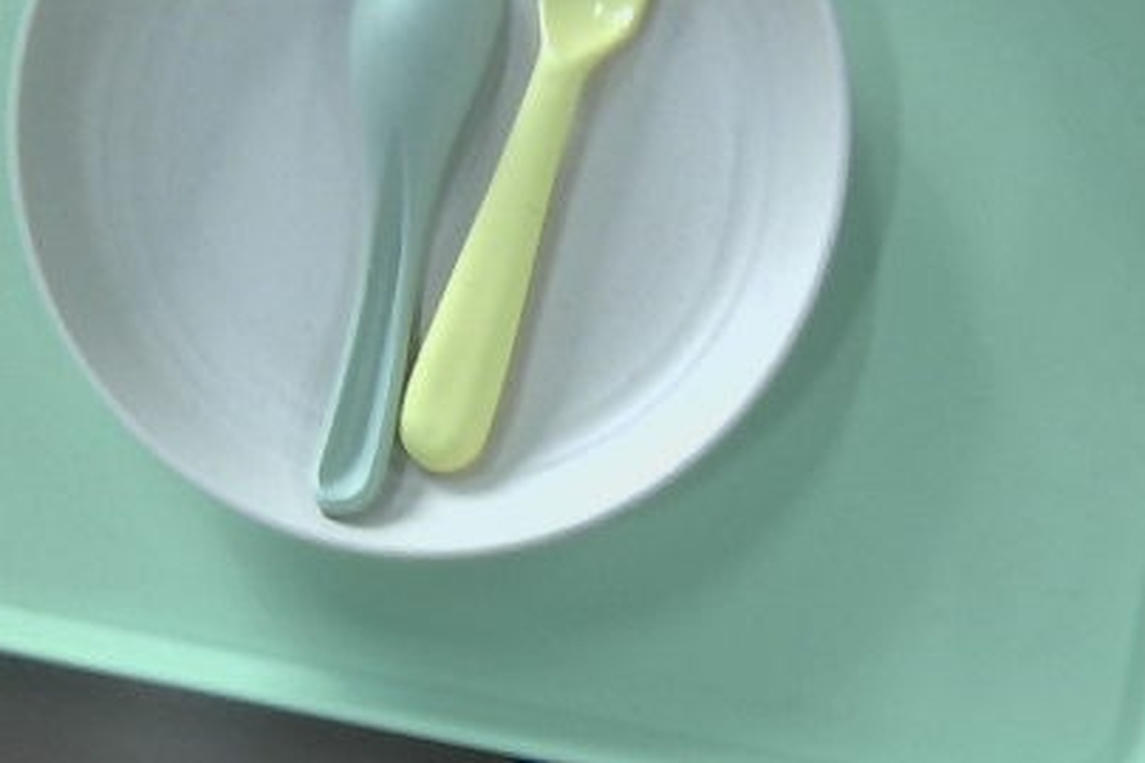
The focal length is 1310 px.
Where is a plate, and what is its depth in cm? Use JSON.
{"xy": [190, 185], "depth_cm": 33.2}
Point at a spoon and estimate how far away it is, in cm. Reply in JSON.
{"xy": [431, 1], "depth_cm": 31.9}
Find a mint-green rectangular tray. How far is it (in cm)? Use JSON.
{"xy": [920, 608], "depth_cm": 32.9}
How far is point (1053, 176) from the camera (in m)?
0.33
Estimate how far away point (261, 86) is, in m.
0.33
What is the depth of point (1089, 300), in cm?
32.7
